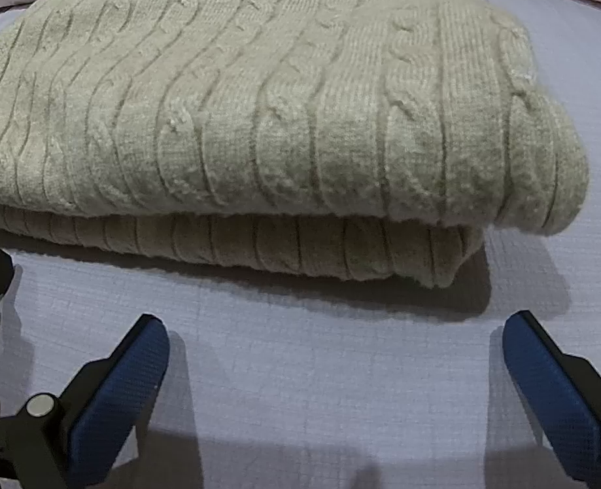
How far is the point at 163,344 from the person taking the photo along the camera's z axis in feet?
0.359

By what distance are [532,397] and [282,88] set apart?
0.329 ft

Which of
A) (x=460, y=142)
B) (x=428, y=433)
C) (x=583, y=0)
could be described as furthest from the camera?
(x=583, y=0)

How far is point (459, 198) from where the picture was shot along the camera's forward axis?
8.2 centimetres

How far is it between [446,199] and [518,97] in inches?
1.12

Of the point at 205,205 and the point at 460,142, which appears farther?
the point at 205,205

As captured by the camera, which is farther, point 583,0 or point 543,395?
point 583,0

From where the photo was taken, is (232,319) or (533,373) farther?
(232,319)

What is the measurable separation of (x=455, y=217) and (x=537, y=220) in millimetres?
21

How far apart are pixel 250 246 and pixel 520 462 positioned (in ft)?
0.335

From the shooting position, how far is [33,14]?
0.131m

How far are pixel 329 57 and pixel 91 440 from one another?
0.350 feet

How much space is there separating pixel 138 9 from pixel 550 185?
0.153 meters

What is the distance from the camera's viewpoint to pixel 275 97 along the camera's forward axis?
8.7cm

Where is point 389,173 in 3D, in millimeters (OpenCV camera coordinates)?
(19, -15, 83)

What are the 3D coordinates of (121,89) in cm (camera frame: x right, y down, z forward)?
(-5.1, -4.2, 9.9)

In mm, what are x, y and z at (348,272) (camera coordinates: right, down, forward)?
(13, 8, 113)

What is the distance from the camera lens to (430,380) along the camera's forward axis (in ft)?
0.346

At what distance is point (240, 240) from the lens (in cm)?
11.8

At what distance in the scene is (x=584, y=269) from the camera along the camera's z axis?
11.9 cm

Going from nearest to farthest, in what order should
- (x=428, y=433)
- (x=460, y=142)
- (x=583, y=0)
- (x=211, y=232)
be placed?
1. (x=460, y=142)
2. (x=428, y=433)
3. (x=211, y=232)
4. (x=583, y=0)

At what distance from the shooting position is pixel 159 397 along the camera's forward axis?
108mm

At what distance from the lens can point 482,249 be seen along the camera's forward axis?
0.128 metres
